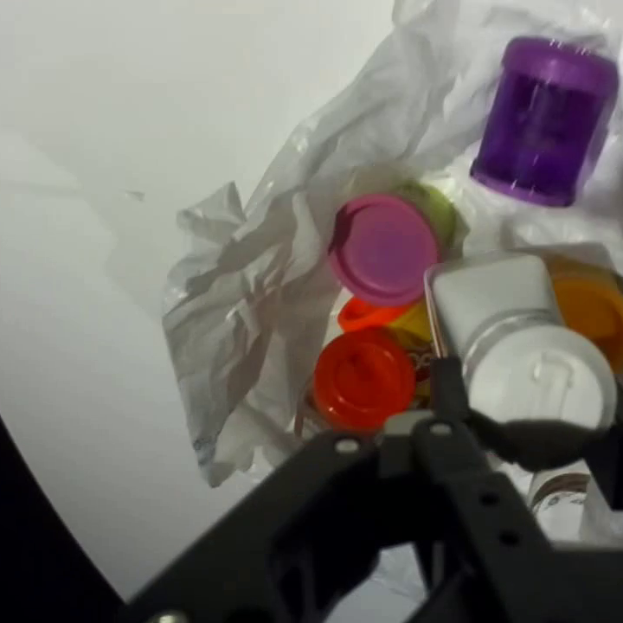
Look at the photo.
<question>open gripper how much for the purple tub, in inches?</question>
<answer>Approximately 1.9 inches.</answer>
<question>How far is the white bottle from where the picture was taken, in inches?</question>
<answer>Approximately 6.9 inches.</answer>
<question>Please report the distance between the lens and the purple tub. (Unit: inches)</question>
<answer>Approximately 9.7 inches.</answer>
